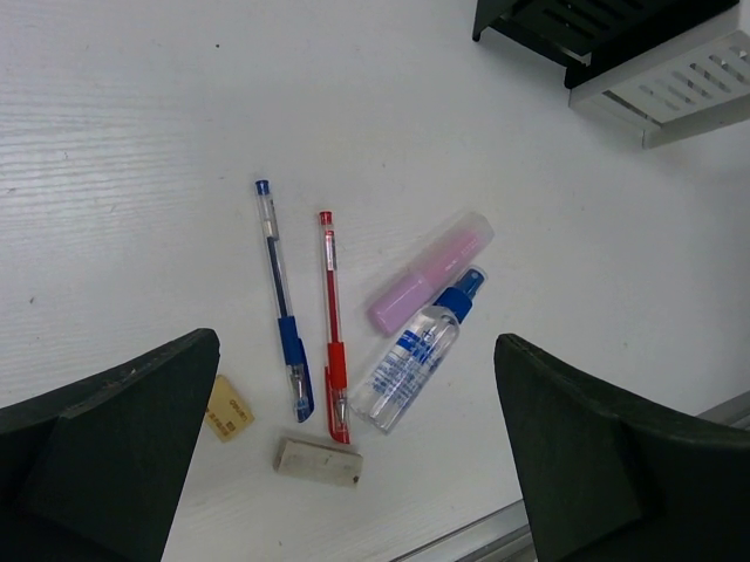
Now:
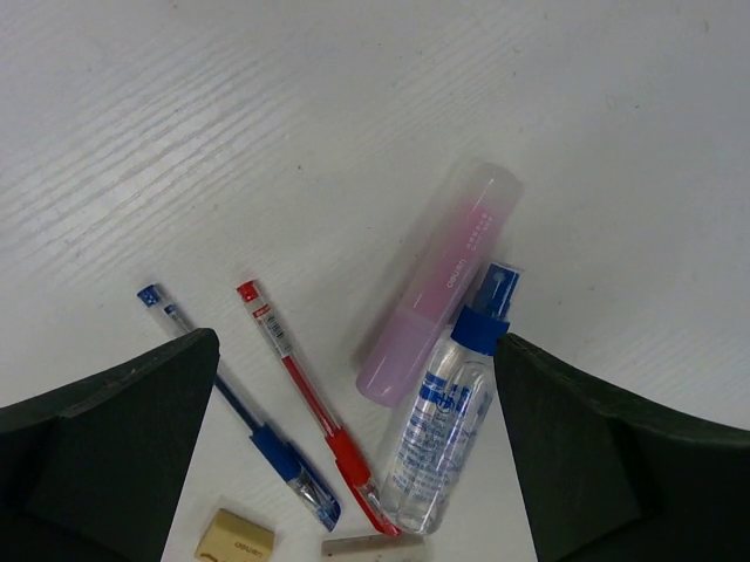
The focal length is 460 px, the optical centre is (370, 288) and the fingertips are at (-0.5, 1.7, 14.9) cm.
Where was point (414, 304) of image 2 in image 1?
[423, 271]
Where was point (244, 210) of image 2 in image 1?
[344, 170]
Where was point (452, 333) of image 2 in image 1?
[436, 301]
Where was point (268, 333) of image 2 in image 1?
[327, 250]
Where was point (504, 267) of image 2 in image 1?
[479, 271]
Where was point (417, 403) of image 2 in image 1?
[394, 348]
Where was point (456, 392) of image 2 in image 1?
[423, 347]
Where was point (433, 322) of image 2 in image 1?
[430, 287]
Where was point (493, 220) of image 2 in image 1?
[478, 245]
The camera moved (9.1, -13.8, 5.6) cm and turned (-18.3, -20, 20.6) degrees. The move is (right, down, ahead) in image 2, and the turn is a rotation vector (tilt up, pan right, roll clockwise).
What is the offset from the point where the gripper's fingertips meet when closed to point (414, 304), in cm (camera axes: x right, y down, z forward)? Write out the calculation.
In image 1: (423, 271)
Lens distortion: small
With the camera's turn undone = (423, 271) rotated by (18.3, 20, -20.6) degrees = (567, 53)
Disparity in y = 53 - 304 = -251 px
Pixels from centre = 53 - 288 = -235 px
Depth = (focal length × move down - pixels from centre × move ahead) / disparity = (460 × (-13.8) - (-235) × 5.6) / (-251) = (-6348 - (-1316)) / (-251) = -5032 / (-251) = 20.0 cm
Right of the camera = (x - centre x) × depth / focal length = (414 - 370) × 20.0 / 460 = 1.9 cm
Down from the camera = (y - centre y) × depth / focal length = (304 - 288) × 20.0 / 460 = 0.7 cm
Offset = (right, down, depth) - fingertips = (1.9, 0.7, 20.0) - (-0.5, 1.7, 14.9) = (2.4, -1.0, 5.1) cm
If I closed now, would that point be between the fingertips? no
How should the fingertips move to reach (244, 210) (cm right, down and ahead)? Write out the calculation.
In image 1: (344, 170)
Lens distortion: small
With the camera's turn undone = (344, 170) rotated by (18.3, 20, -20.6) degrees = (436, -22)
Disparity in y = -22 - 210 = -232 px
Pixels from centre = -22 - 288 = -310 px
Depth = (focal length × move down - pixels from centre × move ahead) / disparity = (460 × (-13.8) - (-310) × 5.6) / (-232) = (-6348 - (-1736)) / (-232) = -4612 / (-232) = 19.9 cm
Right of the camera = (x - centre x) × depth / focal length = (244 - 370) × 19.9 / 460 = -5.5 cm
Down from the camera = (y - centre y) × depth / focal length = (210 - 288) × 19.9 / 460 = -3.4 cm
Offset = (right, down, depth) - fingertips = (-5.5, -3.4, 19.9) - (-0.5, 1.7, 14.9) = (-5.0, -5.1, 5.0) cm
If I closed now, would that point be between the fingertips? no
